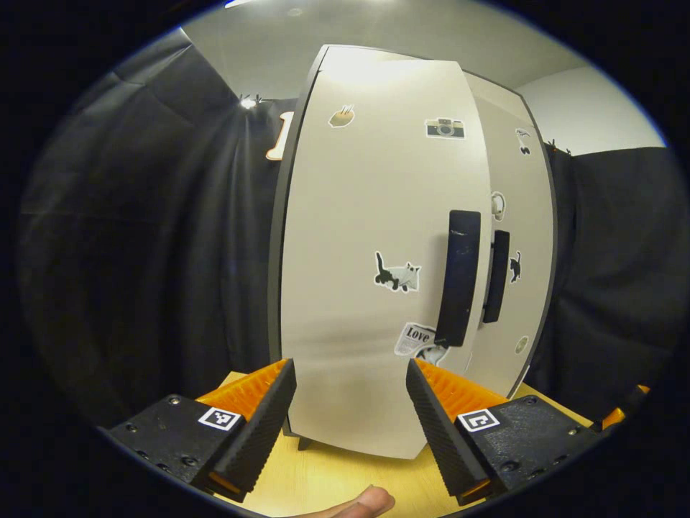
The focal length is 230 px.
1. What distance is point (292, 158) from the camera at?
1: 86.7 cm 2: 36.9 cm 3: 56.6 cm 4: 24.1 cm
4
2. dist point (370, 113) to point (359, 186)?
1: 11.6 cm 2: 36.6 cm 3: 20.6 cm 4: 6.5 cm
1
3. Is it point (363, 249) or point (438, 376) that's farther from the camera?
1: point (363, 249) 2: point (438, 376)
1
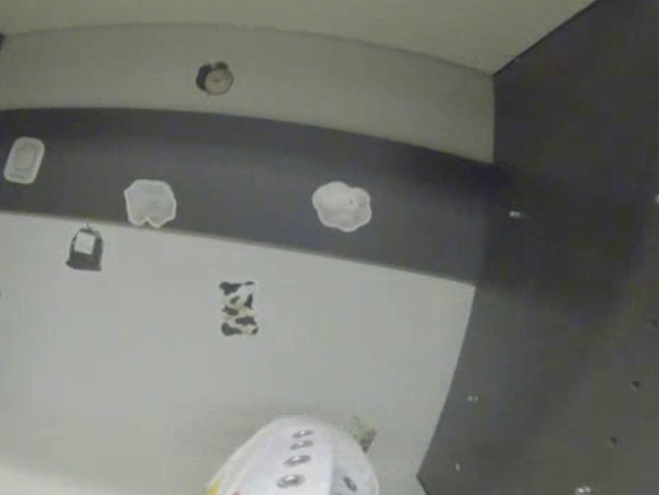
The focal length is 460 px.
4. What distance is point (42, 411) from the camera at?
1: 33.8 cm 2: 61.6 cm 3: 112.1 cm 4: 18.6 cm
1
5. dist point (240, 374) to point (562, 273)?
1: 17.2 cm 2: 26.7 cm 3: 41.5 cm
2
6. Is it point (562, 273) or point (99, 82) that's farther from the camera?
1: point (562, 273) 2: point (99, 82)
2
